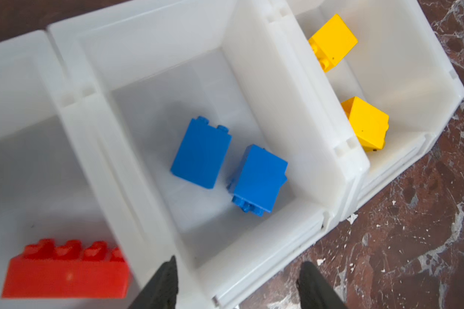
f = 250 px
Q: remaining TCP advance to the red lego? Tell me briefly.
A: Roughly 3.6 centimetres.
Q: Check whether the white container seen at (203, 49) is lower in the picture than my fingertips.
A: No.
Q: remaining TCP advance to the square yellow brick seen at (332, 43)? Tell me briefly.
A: Roughly 16.9 centimetres.
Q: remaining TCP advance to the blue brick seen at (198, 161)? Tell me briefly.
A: Roughly 8.6 centimetres.
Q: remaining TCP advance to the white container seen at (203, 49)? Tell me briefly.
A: Roughly 15.9 centimetres.
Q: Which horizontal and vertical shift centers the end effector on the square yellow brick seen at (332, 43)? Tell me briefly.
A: Move 8.6 centimetres right and 5.5 centimetres up.
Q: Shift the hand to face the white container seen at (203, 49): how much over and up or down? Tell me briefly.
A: It needs 2.7 centimetres left and 5.2 centimetres up.
